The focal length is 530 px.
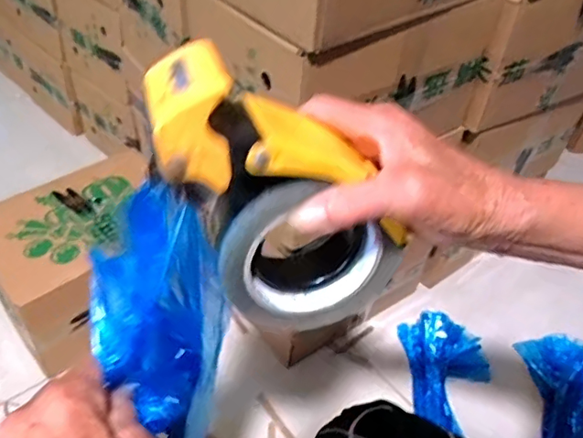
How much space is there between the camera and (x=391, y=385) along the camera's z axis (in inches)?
32.89

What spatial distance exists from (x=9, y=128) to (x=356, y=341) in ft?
3.04

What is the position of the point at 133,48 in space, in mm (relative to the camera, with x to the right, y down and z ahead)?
(-231, -249, 773)

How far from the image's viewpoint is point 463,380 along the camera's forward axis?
2.732ft

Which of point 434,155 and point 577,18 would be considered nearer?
point 434,155

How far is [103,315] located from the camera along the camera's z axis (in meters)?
0.30

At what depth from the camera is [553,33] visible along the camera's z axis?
67.5 centimetres

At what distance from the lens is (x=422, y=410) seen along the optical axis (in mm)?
795

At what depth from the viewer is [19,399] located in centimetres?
77.2

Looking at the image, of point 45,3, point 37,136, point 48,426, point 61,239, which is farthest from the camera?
point 37,136

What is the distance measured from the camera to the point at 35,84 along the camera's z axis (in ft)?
4.07

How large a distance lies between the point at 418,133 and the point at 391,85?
0.980 ft

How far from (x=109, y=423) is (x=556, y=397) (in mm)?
778

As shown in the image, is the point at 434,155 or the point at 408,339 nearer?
the point at 434,155

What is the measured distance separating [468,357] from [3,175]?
0.97 metres

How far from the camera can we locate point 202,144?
23.3 cm

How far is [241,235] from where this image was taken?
0.955ft

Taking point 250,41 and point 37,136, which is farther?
point 37,136

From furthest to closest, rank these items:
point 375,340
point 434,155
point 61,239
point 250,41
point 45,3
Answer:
point 45,3
point 375,340
point 61,239
point 250,41
point 434,155

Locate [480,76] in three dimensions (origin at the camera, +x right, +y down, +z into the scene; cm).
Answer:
(23.8, -17.9, 66.7)

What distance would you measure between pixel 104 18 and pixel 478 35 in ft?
2.08

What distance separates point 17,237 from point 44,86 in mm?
585

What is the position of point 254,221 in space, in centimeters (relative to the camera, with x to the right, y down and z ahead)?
(-2.0, 0.1, 28.8)
